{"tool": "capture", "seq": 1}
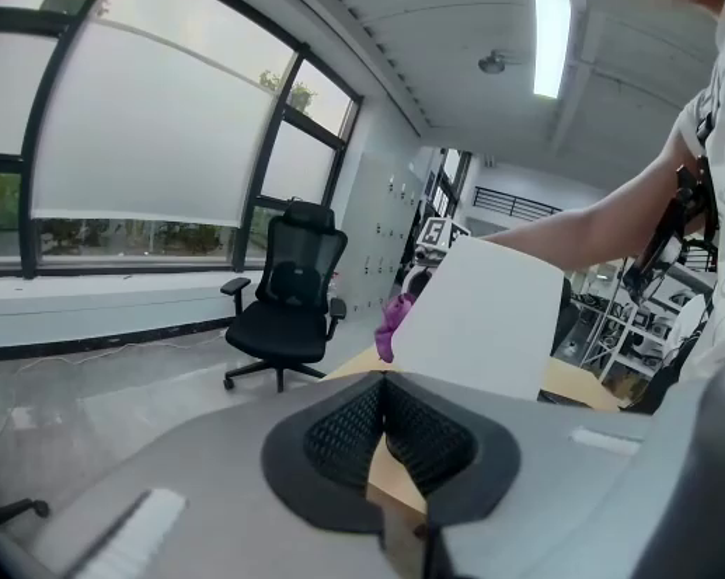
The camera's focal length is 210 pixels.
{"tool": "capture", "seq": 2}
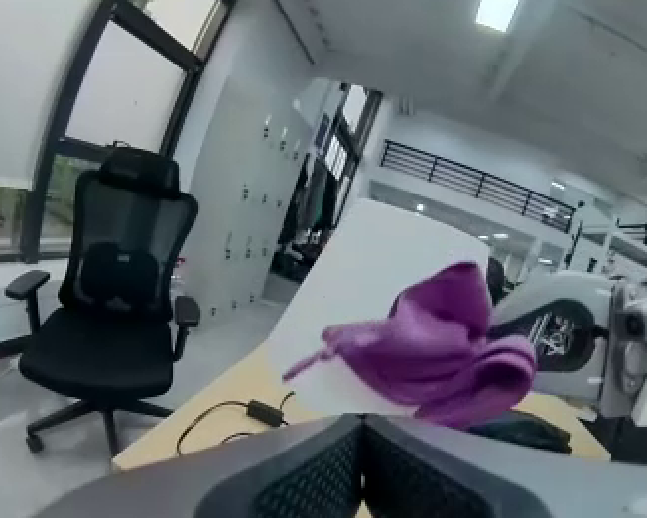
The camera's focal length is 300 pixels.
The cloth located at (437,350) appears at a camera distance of 0.19 m.
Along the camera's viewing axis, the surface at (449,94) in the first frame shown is 1.76 m out.
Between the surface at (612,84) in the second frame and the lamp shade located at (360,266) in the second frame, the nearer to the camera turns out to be the lamp shade located at (360,266) in the second frame.
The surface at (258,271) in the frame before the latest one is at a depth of 1.98 m.
